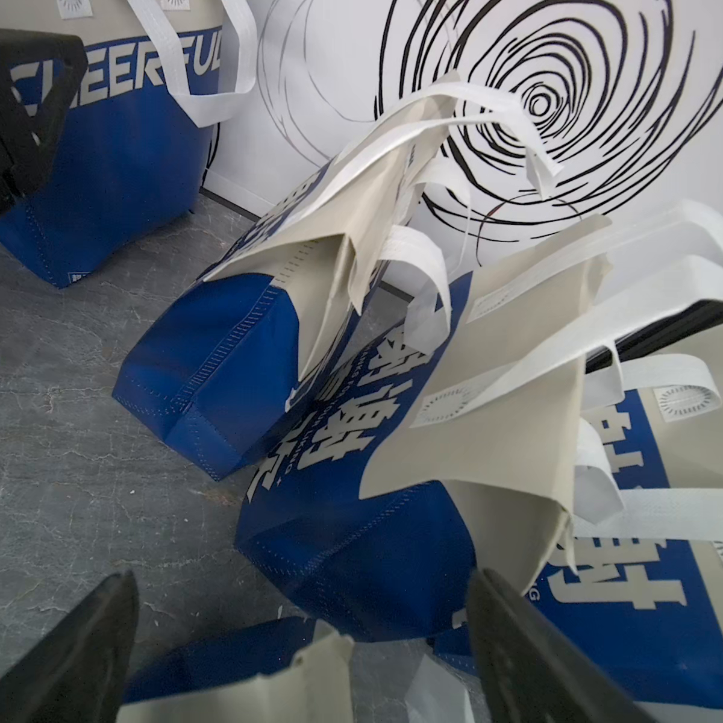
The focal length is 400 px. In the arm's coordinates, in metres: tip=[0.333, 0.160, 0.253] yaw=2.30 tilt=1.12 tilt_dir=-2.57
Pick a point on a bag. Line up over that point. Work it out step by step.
Bag: at (437, 470)
Where the gripper would land: (196, 647)
Gap right in the picture ~ 0.054 m
Gap up in the picture ~ 0.041 m
Picture right, in the arm's axes = (cos(yaw), sin(yaw)) = (cos(2.30), sin(2.30)) = (-0.666, 0.746)
Picture up, in the arm's axes = (-sin(yaw), cos(yaw)) = (-0.746, -0.666)
Move = gap right * picture right + gap up * picture up = 0.054 * (-0.666, 0.746) + 0.041 * (-0.746, -0.666) = (-0.067, 0.013) m
Goal = tip + move = (0.333, 0.160) + (-0.067, 0.013) = (0.266, 0.173) m
Length of the move = sqrt((-0.067)**2 + 0.013**2) = 0.068 m
Lined up already (within 0.02 m)? 0.068 >= 0.02, so no
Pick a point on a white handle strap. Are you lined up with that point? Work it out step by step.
White handle strap: at (208, 109)
Where the gripper would land: (196, 647)
Gap right in the picture ~ -0.066 m (measured parallel to the ground, though from here the point appears right of the landing spot)
Gap up in the picture ~ 0.372 m
Picture right, in the arm's axes = (cos(yaw), sin(yaw)) = (cos(2.30), sin(2.30)) = (-0.666, 0.746)
Picture up, in the arm's axes = (-sin(yaw), cos(yaw)) = (-0.746, -0.666)
Move = gap right * picture right + gap up * picture up = -0.066 * (-0.666, 0.746) + 0.372 * (-0.746, -0.666) = (-0.234, -0.297) m
Goal = tip + move = (0.333, 0.160) + (-0.234, -0.297) = (0.099, -0.137) m
Length of the move = sqrt((-0.234)**2 + (-0.297)**2) = 0.378 m
Lined up (within 0.02 m)? 0.378 >= 0.02, so no
